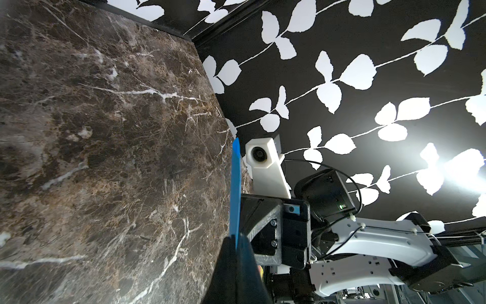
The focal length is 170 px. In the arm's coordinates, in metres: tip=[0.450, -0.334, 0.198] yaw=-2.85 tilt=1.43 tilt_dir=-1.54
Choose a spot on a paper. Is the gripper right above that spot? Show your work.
Paper: at (235, 190)
Spot straight below the gripper: (71, 280)
Gap right in the picture: about -0.018 m, after correcting for the viewing angle (in raw pixels, the point is right of the landing spot)
Gap up in the picture: about 0.020 m
Picture right, in the arm's axes = (cos(yaw), sin(yaw)) = (cos(-2.85), sin(-2.85)) = (-0.958, -0.287)
Picture up, in the arm's axes = (-sin(yaw), cos(yaw)) = (0.287, -0.958)
Move = gap right * picture right + gap up * picture up = -0.018 * (-0.958, -0.287) + 0.020 * (0.287, -0.958) = (0.023, -0.014) m
Goal = tip + move = (0.450, -0.334) + (0.023, -0.014) = (0.473, -0.348) m
Length of the move = sqrt(0.023^2 + (-0.014)^2) = 0.027 m
Lined up (within 0.02 m)? 0.027 >= 0.02, so no
